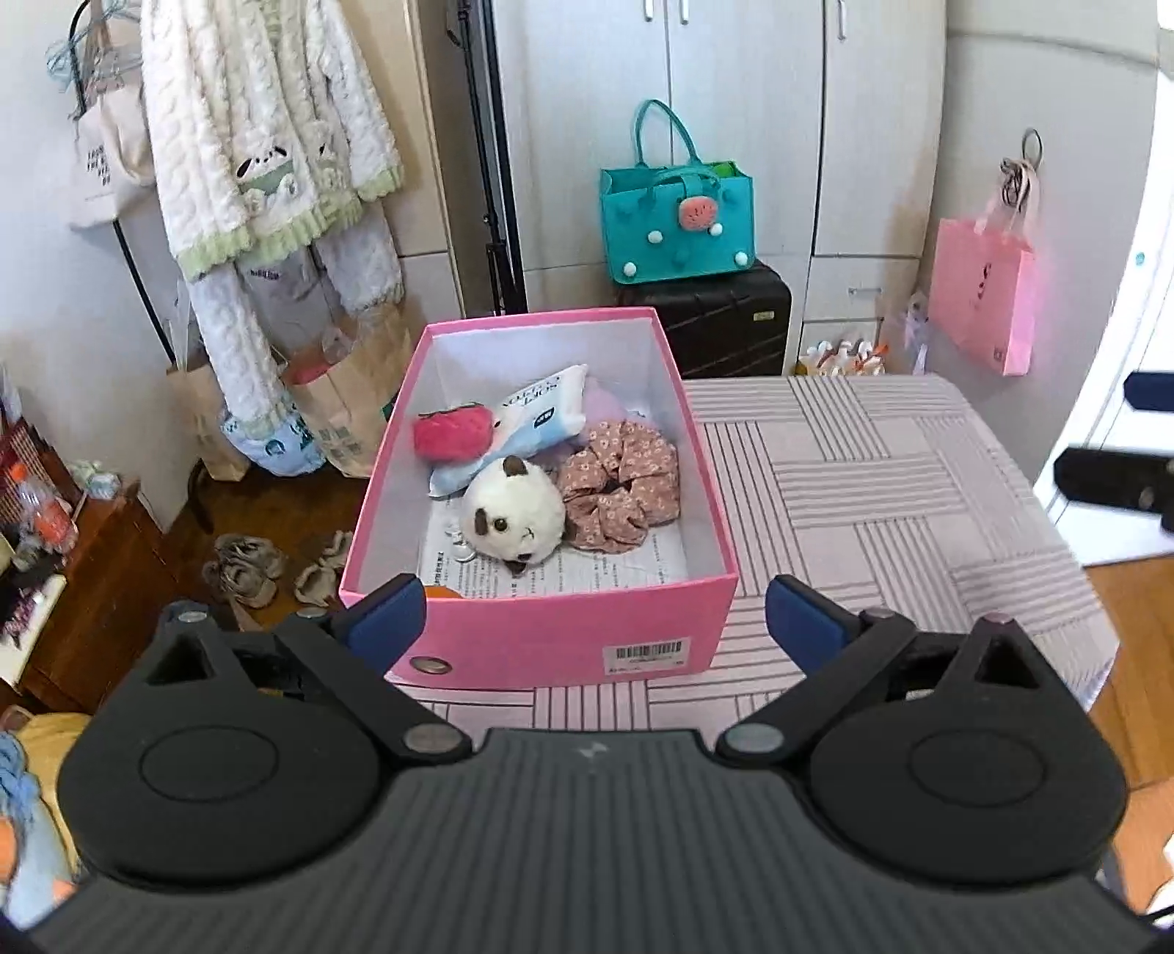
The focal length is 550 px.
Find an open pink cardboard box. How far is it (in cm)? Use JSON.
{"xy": [544, 635], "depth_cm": 27.6}
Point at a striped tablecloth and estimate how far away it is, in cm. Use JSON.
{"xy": [881, 500], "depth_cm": 42.7}
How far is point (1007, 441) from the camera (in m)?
0.941
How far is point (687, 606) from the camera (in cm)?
26.4
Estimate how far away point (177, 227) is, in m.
0.584
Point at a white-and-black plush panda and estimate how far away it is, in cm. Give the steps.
Position in the image: (514, 518)
Edges: (472, 480), (556, 549)
Span in pixels = √((556 − 472)² + (549 − 480)²) = 109 px
Physical span ≈ 7.5 cm
Distance from the camera = focal length × physical span / span in pixels = 550 × 7.5 / 109 = 37.8 cm
